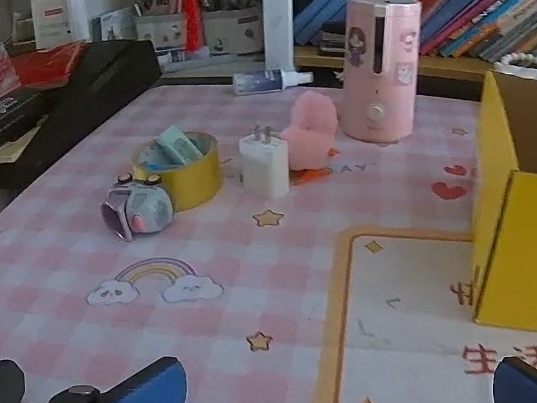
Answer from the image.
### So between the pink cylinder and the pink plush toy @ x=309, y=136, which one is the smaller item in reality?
The pink plush toy.

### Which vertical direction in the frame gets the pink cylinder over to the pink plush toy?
Down.

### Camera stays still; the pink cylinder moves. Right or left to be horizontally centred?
Left.

